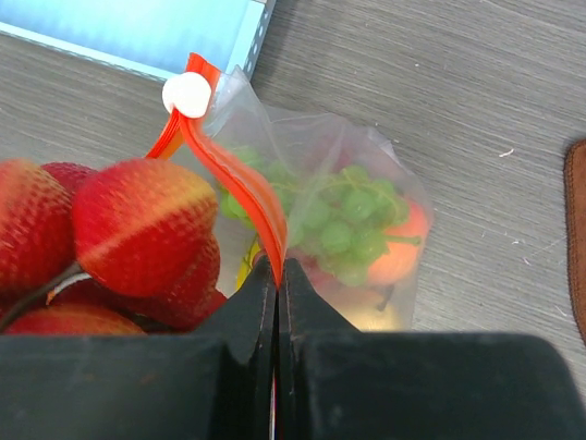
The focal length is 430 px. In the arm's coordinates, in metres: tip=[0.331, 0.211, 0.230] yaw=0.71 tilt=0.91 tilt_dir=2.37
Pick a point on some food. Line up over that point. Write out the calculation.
Food: at (145, 211)
Spot straight below the gripper: (308, 242)
Gap right in the picture ≈ -0.025 m
Gap up in the picture ≈ 0.017 m
Picture right, in the arm's axes = (cos(yaw), sin(yaw)) = (cos(0.71), sin(0.71)) = (0.758, 0.652)
Picture up, in the arm's axes = (-sin(yaw), cos(yaw)) = (-0.652, 0.758)
Move = gap right * picture right + gap up * picture up = -0.025 * (0.758, 0.652) + 0.017 * (-0.652, 0.758) = (-0.030, -0.003) m
Target = tip + move = (0.331, 0.211) + (-0.030, -0.003) = (0.301, 0.208) m
Length of the move = sqrt((-0.030)^2 + (-0.003)^2) = 0.030 m
Lined up already (within 0.02 m)? 0.030 >= 0.02, so no
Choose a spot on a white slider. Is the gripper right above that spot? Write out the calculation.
White slider: at (186, 92)
Spot straight below the gripper: (308, 242)
Gap right in the picture ≈ -0.029 m
Gap up in the picture ≈ 0.058 m
Picture right, in the arm's axes = (cos(yaw), sin(yaw)) = (cos(0.71), sin(0.71)) = (0.758, 0.652)
Picture up, in the arm's axes = (-sin(yaw), cos(yaw)) = (-0.652, 0.758)
Move = gap right * picture right + gap up * picture up = -0.029 * (0.758, 0.652) + 0.058 * (-0.652, 0.758) = (-0.060, 0.025) m
Target = tip + move = (0.331, 0.211) + (-0.060, 0.025) = (0.271, 0.236) m
Length of the move = sqrt((-0.060)^2 + 0.025^2) = 0.065 m
Lined up (within 0.02 m)? 0.065 >= 0.02, so no
